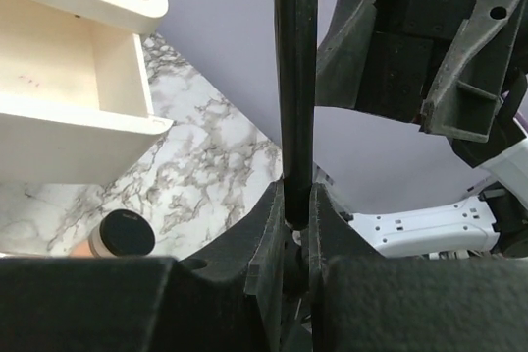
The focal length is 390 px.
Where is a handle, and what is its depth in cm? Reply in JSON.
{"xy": [293, 79], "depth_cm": 12.9}
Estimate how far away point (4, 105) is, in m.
0.205
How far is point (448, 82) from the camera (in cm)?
16.4
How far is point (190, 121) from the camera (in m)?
0.648
